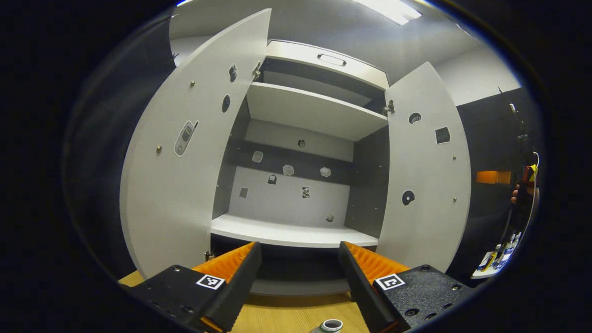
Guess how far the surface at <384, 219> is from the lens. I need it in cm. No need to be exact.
40
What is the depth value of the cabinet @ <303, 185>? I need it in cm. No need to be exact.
65
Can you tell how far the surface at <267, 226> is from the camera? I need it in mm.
492
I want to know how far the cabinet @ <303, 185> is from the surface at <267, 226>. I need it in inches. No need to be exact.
10
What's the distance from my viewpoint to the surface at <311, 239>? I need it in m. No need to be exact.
0.39
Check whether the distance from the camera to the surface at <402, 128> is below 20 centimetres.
No.
